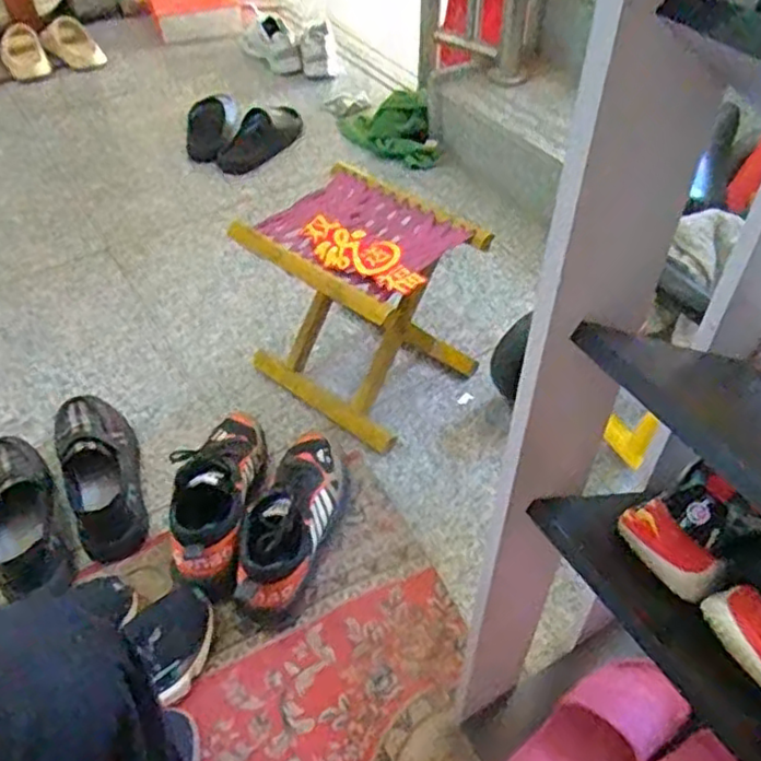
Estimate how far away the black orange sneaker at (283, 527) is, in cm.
89.3
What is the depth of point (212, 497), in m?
0.860
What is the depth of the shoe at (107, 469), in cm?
95.0
